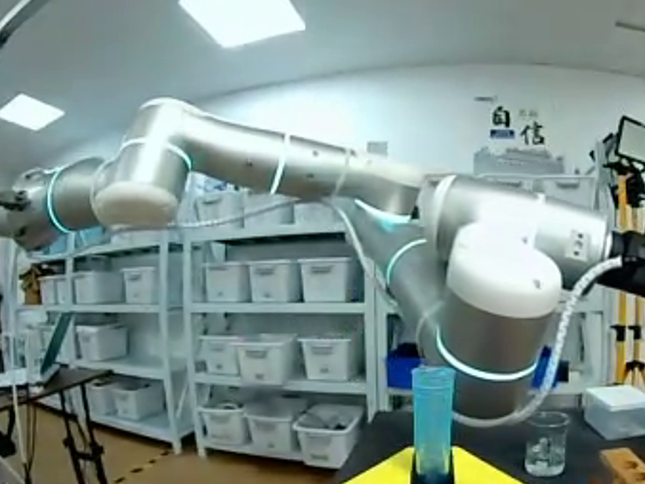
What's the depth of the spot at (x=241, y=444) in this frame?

approximately 2.1m

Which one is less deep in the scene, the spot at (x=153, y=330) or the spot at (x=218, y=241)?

the spot at (x=218, y=241)

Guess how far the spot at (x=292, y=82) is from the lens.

approximately 3.0m

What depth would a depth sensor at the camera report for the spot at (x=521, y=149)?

approximately 2.3m

